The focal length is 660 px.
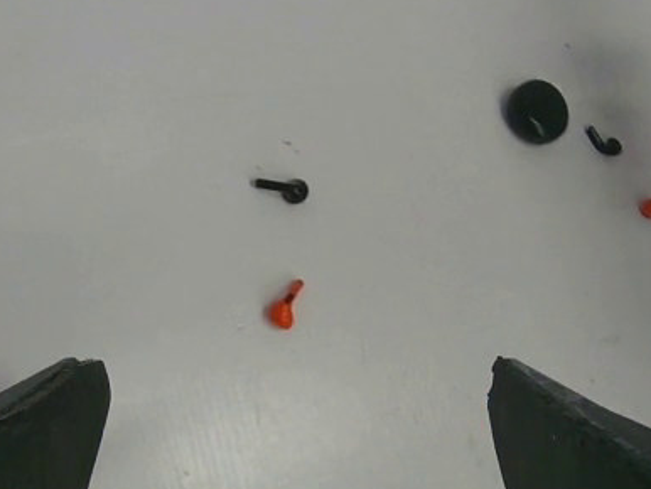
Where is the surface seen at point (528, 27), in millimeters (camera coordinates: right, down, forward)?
(160, -171, 542)

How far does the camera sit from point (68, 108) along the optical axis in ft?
1.182

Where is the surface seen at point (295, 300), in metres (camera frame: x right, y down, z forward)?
(-0.017, 0.033, 0.384)

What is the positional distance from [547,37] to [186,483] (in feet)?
1.440

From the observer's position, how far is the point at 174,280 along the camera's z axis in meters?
0.356

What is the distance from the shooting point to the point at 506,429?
0.134m

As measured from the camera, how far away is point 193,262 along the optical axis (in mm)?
364

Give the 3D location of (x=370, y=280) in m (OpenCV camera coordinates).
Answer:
(0.027, 0.023, 0.410)

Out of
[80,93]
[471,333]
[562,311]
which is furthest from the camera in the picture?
[562,311]

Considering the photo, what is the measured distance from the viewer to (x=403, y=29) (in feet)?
1.589

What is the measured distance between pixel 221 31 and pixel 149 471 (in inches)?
10.46

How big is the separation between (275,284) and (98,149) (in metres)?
0.123

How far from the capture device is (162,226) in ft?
1.191

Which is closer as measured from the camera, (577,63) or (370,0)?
(370,0)

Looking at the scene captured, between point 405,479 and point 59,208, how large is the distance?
0.246 m

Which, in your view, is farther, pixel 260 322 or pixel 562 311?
pixel 562 311

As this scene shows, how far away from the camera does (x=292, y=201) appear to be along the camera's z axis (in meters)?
0.399

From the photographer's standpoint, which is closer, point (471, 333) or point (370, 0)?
point (471, 333)

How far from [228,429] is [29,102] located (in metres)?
0.205

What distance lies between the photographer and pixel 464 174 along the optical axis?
46.8 centimetres

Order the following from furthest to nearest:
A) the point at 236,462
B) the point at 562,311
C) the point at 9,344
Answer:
the point at 562,311 > the point at 236,462 > the point at 9,344

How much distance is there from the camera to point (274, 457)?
35.0cm

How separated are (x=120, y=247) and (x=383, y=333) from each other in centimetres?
16.3
